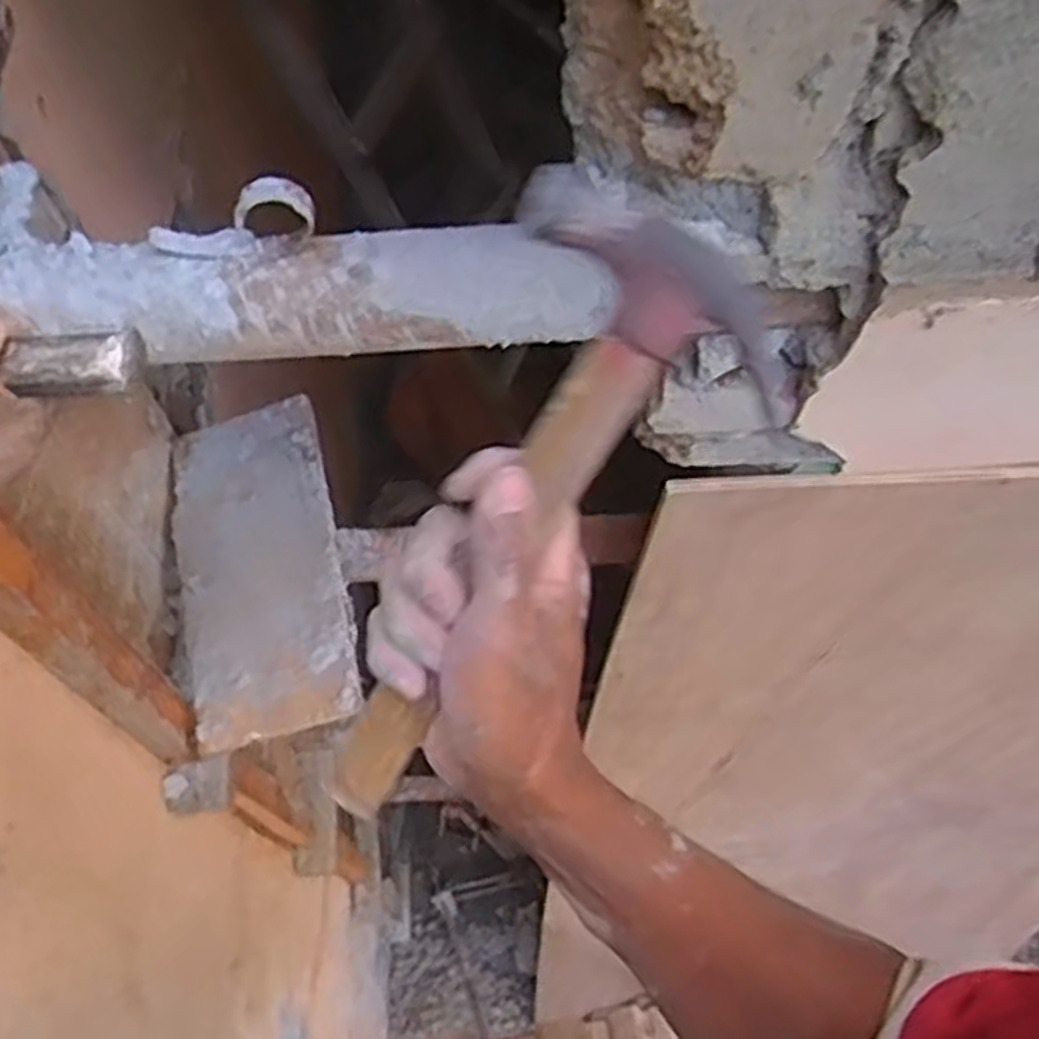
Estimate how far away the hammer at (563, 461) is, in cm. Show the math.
Opposite edges: (584, 169), (364, 819)
Actual size across the view ≈ 27.0 cm
Size in pixels = √((584 - 364)² + (819 - 169)²) = 686 px
Focal length ≈ 980 px
Distance from the camera = focal length × actual size / size in pixels = 980 × 27.0 / 686 = 38.6 cm
